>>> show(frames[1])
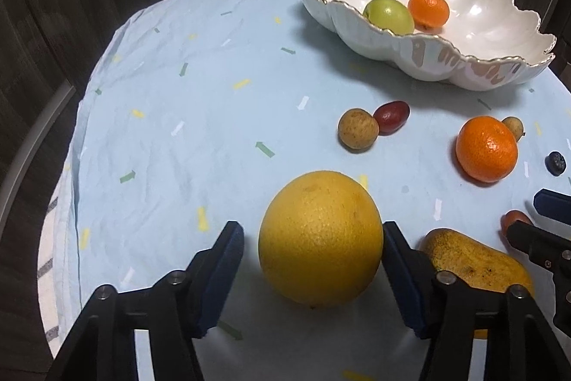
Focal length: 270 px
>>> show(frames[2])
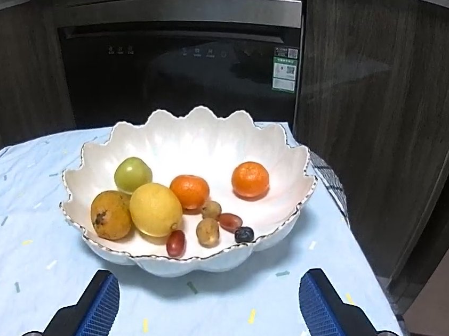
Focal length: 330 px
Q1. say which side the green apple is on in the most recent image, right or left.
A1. Left.

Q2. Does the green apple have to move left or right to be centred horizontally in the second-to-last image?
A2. Left.

